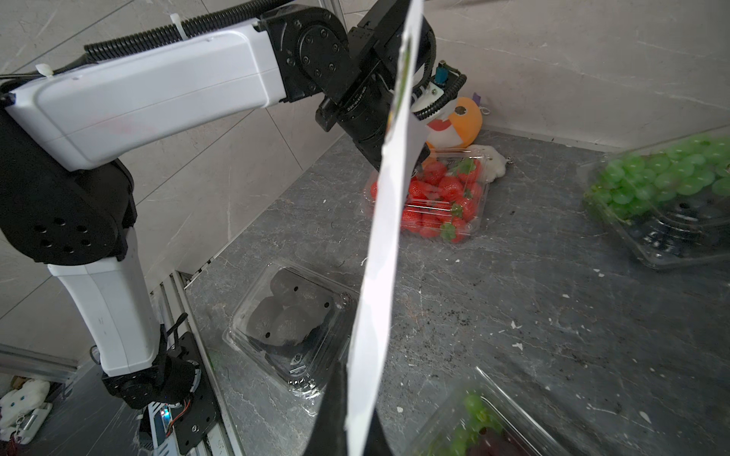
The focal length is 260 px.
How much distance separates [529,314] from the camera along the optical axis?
33.6 cm

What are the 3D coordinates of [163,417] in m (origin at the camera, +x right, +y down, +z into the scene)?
(-0.315, 0.296, 0.427)

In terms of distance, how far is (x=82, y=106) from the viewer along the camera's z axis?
17.3 cm

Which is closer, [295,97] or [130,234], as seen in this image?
[295,97]

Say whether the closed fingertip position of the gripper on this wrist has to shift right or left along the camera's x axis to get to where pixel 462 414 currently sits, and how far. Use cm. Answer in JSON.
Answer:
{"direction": "right", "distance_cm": 12.2}

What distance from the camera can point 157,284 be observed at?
66.0 cm

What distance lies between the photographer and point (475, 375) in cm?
31.9

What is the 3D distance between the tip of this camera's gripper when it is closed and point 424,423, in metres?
0.288

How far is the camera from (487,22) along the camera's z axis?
1.512 feet

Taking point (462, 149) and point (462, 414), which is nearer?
point (462, 414)

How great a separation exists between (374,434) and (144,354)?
391 mm

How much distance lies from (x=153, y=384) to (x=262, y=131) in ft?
1.820

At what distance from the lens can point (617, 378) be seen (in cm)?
27.4

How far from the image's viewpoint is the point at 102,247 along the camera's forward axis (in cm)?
22.5

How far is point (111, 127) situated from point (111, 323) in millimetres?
218

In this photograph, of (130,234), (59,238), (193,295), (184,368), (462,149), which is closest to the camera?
(59,238)

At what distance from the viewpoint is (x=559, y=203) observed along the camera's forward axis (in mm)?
406

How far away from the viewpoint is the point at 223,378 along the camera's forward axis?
439mm

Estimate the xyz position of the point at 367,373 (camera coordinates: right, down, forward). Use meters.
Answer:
(0.005, 0.041, 0.078)

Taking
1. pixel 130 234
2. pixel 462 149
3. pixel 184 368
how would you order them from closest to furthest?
pixel 130 234, pixel 184 368, pixel 462 149

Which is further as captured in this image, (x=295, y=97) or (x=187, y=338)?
(x=187, y=338)

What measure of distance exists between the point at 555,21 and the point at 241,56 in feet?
1.588

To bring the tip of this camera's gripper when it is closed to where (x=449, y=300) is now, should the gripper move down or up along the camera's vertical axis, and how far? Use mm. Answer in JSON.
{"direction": "down", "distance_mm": 50}

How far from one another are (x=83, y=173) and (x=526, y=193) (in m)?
0.564

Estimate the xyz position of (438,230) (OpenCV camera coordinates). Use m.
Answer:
(0.145, 0.003, 0.428)

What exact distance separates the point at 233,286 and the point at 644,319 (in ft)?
2.150

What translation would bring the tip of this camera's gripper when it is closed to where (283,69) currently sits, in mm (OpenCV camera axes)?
(-56, -172, 114)
